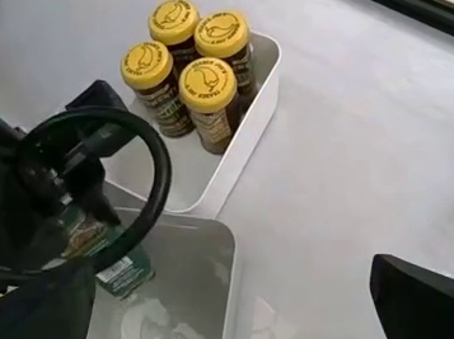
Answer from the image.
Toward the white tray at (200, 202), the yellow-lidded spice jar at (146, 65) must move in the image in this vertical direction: down.
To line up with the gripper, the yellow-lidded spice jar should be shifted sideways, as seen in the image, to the right.
